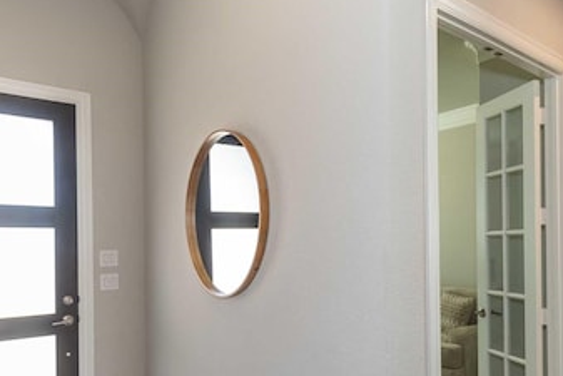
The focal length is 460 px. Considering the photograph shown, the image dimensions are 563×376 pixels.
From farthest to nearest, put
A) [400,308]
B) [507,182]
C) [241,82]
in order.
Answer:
[507,182] → [241,82] → [400,308]

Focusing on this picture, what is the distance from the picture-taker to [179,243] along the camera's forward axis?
2937 millimetres

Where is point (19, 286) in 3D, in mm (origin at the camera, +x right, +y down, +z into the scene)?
(-1628, 648, 3130)

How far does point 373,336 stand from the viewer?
1479 mm

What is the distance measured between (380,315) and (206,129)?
5.24 feet

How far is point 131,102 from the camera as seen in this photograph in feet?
11.9

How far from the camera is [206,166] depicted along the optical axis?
265cm

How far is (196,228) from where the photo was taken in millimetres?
2711

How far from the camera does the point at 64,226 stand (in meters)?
3.30

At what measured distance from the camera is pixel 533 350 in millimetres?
2408

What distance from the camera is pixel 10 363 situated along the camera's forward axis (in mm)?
3041

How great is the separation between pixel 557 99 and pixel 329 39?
5.02 ft

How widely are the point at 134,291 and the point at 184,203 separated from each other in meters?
1.02

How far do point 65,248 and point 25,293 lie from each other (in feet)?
1.19

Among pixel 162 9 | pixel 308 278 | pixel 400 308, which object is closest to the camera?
pixel 400 308

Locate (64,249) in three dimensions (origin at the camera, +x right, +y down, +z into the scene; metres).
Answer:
(-1.41, 0.44, 3.29)

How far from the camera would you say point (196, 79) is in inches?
112

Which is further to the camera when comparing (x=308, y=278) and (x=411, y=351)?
(x=308, y=278)

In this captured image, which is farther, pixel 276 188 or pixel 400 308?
pixel 276 188

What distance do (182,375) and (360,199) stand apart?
6.02 ft

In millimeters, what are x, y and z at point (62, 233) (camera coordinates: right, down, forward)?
(-1420, 326, 3293)

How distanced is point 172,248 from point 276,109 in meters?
1.37

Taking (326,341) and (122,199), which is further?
(122,199)
